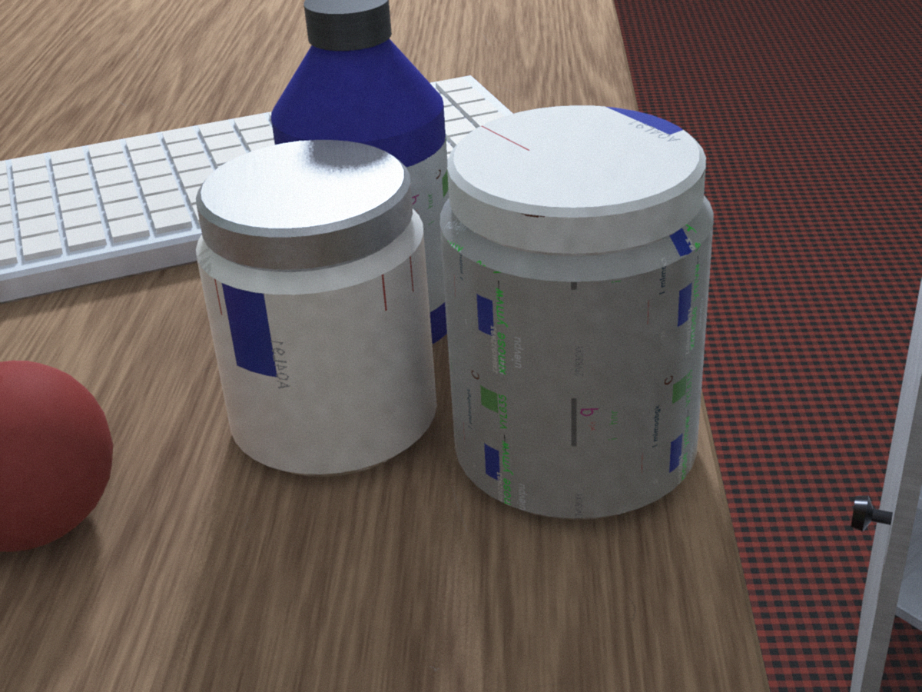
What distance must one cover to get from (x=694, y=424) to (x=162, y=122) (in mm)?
416

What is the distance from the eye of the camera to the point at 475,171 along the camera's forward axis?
344 mm

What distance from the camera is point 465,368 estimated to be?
368 millimetres

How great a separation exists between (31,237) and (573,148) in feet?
0.939

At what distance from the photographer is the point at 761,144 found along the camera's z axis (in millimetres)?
2452

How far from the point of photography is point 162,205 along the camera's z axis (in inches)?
21.77

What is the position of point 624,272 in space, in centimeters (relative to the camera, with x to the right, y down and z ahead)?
(4.5, -2.0, 32.9)

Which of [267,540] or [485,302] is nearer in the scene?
[485,302]

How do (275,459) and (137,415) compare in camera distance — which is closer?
(275,459)

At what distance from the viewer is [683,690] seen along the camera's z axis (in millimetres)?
324

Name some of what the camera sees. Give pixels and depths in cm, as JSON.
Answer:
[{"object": "jar", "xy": [576, 307], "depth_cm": 33.3}]

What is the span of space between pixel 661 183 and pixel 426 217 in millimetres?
132

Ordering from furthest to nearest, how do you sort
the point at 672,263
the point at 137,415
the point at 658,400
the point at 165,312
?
the point at 165,312 > the point at 137,415 > the point at 658,400 > the point at 672,263

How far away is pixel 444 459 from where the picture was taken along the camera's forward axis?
413mm

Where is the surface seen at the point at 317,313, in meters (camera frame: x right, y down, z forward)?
(-0.044, -0.010, 0.366)

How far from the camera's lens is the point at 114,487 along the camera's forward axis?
0.409 metres

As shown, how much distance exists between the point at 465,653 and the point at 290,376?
0.103 m

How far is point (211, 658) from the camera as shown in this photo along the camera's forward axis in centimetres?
34.2
